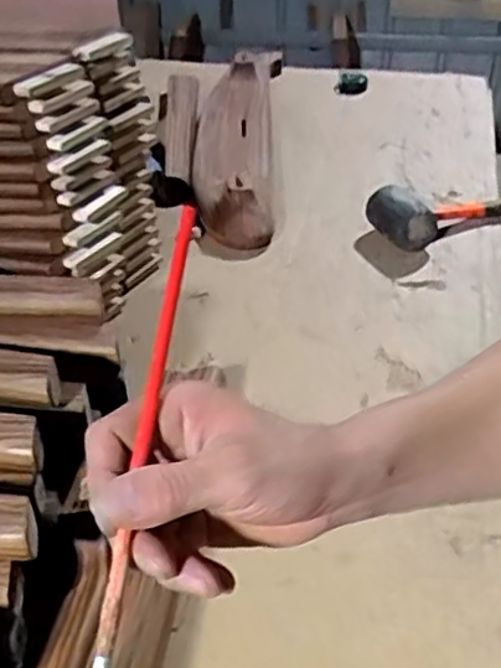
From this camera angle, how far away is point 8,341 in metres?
0.79

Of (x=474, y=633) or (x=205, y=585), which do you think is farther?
(x=474, y=633)

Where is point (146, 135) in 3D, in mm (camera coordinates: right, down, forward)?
(-140, -267, 1035)

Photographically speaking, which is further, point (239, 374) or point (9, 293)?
point (239, 374)

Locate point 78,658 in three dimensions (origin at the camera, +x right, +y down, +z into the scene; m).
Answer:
(-0.128, 0.241, 0.530)

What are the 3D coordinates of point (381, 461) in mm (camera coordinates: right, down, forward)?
(63, 61, 351)

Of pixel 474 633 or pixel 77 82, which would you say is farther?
pixel 77 82

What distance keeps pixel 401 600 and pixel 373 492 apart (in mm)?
343

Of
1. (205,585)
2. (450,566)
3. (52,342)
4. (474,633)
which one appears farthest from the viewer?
(52,342)

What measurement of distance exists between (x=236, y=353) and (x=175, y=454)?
616mm

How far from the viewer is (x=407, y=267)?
1.14 m

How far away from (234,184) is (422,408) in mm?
880

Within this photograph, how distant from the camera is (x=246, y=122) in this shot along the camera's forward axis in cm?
154.7

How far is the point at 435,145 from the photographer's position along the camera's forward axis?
149.4cm

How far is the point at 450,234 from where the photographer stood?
1.19 m

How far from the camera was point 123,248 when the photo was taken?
1.02 metres

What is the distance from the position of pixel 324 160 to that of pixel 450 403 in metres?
1.14

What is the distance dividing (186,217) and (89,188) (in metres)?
0.60

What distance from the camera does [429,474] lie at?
0.38 meters

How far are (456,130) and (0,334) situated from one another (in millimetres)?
1109

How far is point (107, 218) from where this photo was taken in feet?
3.12

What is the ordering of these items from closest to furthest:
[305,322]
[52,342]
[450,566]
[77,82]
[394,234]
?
[450,566] < [52,342] < [77,82] < [305,322] < [394,234]

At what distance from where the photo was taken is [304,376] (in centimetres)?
91.3
